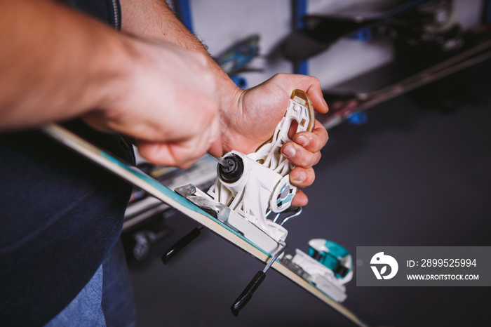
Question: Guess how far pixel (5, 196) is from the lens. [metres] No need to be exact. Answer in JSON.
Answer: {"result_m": 0.39}

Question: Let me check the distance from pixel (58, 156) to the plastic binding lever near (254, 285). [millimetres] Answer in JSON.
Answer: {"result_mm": 312}

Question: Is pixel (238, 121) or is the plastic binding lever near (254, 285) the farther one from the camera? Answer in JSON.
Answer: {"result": "pixel (238, 121)"}

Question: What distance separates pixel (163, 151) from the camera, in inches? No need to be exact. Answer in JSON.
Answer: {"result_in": 16}

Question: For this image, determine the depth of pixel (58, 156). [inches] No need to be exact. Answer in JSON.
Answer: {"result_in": 17}

